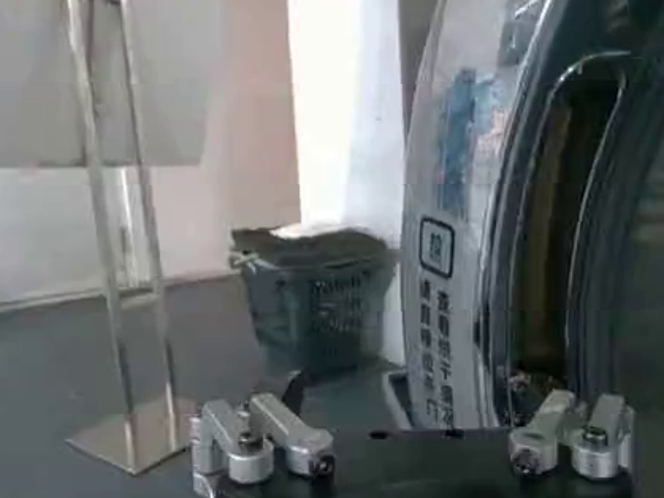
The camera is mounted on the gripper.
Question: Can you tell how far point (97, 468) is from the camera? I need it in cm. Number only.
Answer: 111

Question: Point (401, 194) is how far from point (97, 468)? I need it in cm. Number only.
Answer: 104

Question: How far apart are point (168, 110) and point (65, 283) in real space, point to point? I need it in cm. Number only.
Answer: 176

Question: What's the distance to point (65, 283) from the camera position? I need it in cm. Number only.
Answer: 273

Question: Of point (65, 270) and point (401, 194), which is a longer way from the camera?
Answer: point (65, 270)

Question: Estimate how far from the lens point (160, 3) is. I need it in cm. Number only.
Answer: 123

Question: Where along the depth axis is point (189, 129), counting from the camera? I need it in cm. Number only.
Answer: 138

